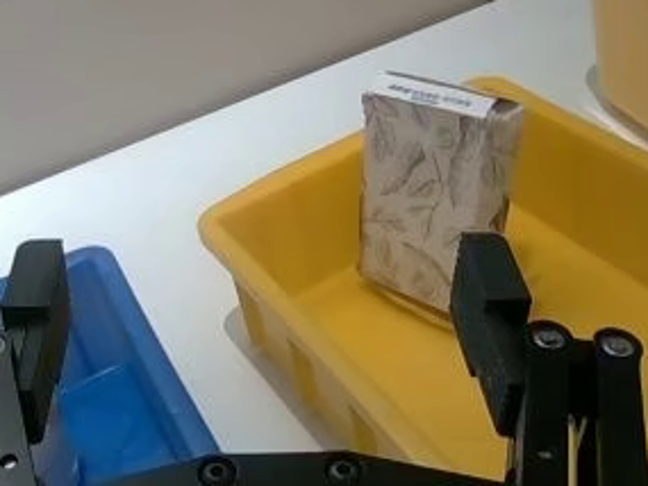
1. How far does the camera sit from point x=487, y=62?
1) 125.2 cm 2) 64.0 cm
2) 64.0 cm
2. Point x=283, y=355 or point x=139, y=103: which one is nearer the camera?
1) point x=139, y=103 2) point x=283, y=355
2) point x=283, y=355
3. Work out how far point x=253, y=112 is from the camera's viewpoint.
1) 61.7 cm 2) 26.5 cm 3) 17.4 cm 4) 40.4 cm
1) 61.7 cm
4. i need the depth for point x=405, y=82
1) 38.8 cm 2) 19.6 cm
1) 38.8 cm
